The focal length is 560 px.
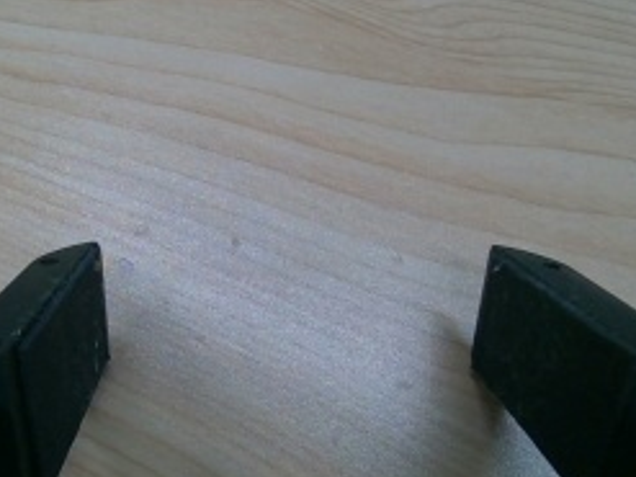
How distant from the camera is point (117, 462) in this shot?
0.090 meters

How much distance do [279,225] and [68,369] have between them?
57 mm

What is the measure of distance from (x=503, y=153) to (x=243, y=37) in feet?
0.228

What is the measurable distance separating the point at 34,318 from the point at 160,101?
81 millimetres

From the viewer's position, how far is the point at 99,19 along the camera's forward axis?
0.468 feet

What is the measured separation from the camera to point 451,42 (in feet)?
0.492

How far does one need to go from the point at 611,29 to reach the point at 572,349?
0.117 metres

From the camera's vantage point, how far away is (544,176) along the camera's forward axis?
0.131 m

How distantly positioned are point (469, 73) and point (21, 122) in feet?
0.355

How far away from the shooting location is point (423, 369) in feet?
0.346

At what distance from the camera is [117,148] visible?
4.83 inches

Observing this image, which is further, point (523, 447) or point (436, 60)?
point (436, 60)

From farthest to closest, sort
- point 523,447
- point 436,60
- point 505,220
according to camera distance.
point 436,60 > point 505,220 > point 523,447

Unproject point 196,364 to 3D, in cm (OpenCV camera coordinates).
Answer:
(-2.2, 2.3, 10.1)

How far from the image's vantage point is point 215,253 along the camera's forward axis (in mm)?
112

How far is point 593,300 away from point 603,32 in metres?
0.108

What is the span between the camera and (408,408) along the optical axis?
10.2 cm

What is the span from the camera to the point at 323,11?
5.97 inches

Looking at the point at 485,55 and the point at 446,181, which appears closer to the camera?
the point at 446,181

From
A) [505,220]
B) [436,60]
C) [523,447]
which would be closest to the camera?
[523,447]

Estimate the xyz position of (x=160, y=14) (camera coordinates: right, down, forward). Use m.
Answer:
(-0.041, -0.059, 0.145)

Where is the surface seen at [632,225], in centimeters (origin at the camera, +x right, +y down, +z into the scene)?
(6.5, -0.2, 12.7)

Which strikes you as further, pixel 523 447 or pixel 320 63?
pixel 320 63
